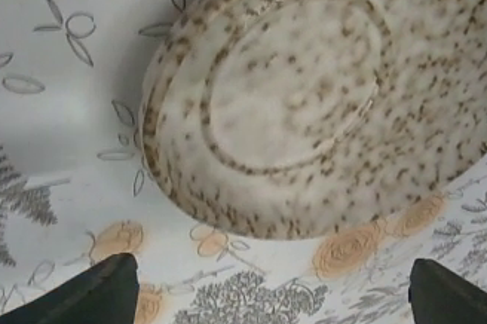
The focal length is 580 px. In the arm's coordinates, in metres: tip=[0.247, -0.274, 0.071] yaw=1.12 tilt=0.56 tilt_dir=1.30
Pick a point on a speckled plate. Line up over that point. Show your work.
Speckled plate: at (340, 76)
Where the gripper would land: (193, 166)
Gap right in the image ≈ 0.055 m
Gap up in the image ≈ 0.013 m
Image right, in the arm's axes = (cos(yaw), sin(yaw)) = (cos(1.12), sin(1.12)) = (0.436, 0.900)
Image up, in the arm's axes = (-sin(yaw), cos(yaw)) = (-0.900, 0.436)
Move = gap right * image right + gap up * image up = 0.055 * (0.436, 0.900) + 0.013 * (-0.900, 0.436) = (0.012, 0.055) m
New position = tip + move = (0.247, -0.274) + (0.012, 0.055) = (0.259, -0.219) m
Distance to move = sqrt(0.012^2 + 0.055^2) = 0.056 m
Lined up to begin with (within 0.02 m)? 0.056 >= 0.02, so no
